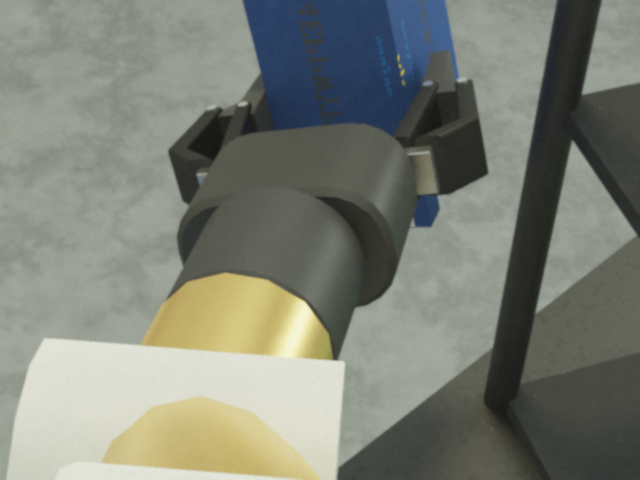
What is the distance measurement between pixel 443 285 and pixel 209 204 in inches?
50.77

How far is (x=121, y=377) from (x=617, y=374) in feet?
1.65

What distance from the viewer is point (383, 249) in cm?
54.3

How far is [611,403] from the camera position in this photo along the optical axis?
0.85 meters

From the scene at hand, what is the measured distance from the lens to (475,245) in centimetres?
187.2

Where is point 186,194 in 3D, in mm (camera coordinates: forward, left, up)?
(635, 58, 20)

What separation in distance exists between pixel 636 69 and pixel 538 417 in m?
1.38

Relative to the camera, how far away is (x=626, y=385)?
2.808 feet

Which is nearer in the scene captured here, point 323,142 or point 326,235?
point 326,235

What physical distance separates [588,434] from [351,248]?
0.35 meters

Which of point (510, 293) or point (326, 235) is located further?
point (510, 293)

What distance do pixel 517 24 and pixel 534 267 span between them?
1.48m

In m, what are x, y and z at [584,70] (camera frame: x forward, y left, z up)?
(0.667, -0.122, 0.078)

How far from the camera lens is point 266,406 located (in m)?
0.41

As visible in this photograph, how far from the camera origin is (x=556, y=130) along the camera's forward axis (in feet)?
2.27

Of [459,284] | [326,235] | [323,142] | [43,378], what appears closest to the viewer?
[43,378]

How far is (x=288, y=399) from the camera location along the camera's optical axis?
41.6 centimetres

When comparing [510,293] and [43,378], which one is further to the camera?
[510,293]

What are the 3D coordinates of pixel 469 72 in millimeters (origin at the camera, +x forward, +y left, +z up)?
(2110, -217, 243)

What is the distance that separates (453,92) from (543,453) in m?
0.28

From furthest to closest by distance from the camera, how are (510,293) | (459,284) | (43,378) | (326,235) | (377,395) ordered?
(459,284), (377,395), (510,293), (326,235), (43,378)

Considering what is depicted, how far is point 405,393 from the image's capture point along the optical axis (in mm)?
1704

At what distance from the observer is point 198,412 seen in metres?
0.40
